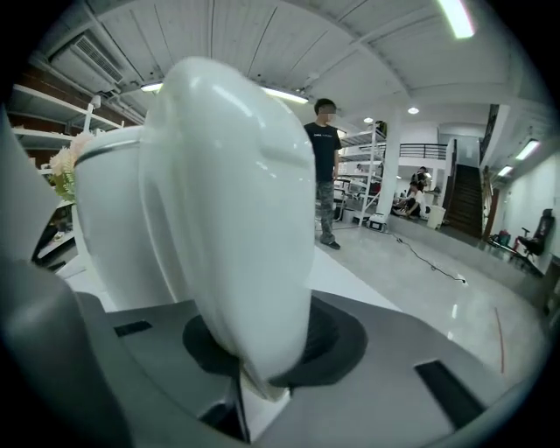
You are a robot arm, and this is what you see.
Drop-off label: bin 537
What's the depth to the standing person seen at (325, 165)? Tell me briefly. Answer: Looks like 5 feet.
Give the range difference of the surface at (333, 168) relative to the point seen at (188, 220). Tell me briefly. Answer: About 4 feet further away.
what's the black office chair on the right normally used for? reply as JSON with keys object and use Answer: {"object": "office chair", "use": "sitting at a desk"}
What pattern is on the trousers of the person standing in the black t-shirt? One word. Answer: Camouflage
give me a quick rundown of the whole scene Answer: A glossy white rounded object fills the middle of a fisheye view, right above the grey gripper parts. Behind it is a bright indoor workspace with a white ceiling, shelving and a shiny pale floor. Someone in a black t-shirt stands nearby, and there are more people and a staircase further back.
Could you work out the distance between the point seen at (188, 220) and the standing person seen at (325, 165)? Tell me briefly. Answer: approx 5 feet
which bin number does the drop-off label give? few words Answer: Bin 537
